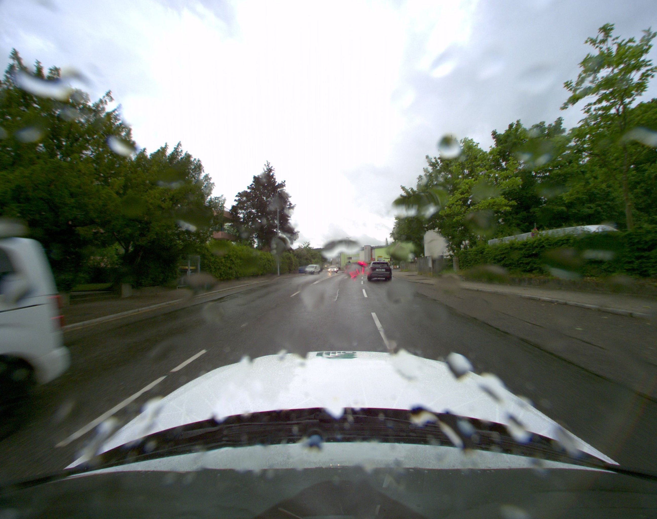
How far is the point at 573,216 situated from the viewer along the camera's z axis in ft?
56.7

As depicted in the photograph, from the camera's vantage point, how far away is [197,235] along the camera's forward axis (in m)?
12.2

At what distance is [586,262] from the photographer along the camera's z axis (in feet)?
31.0

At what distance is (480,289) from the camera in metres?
11.2

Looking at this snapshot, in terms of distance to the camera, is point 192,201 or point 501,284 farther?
point 501,284

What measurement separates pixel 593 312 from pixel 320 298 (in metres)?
8.24

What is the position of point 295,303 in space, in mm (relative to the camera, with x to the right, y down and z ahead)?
(-1355, 1606, 8882)

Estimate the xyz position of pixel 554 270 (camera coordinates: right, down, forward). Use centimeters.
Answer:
(948, 53, 1053)

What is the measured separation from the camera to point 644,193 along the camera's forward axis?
67.7 feet

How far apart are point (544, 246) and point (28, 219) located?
18.0 metres

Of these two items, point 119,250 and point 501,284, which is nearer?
point 501,284

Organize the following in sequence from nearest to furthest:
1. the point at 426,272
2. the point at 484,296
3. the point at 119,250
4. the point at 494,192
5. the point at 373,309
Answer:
the point at 373,309
the point at 484,296
the point at 119,250
the point at 494,192
the point at 426,272

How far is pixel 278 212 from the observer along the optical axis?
108ft

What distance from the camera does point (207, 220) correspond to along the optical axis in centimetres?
1245

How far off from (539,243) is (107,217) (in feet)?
56.5

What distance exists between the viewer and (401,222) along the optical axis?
159 ft

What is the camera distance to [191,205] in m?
10.7

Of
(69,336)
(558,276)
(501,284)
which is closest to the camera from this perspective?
(69,336)

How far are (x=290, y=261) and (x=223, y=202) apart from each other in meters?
26.2

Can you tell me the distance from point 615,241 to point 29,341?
560 inches

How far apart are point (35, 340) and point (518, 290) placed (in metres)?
13.0

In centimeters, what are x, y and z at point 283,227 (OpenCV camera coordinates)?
(-686, -418, 3412)

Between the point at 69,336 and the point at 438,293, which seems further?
the point at 438,293
